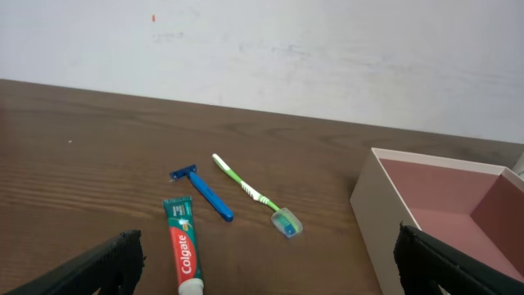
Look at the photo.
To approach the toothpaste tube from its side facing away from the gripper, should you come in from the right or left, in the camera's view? Left.
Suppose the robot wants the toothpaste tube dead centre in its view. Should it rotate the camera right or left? Left.
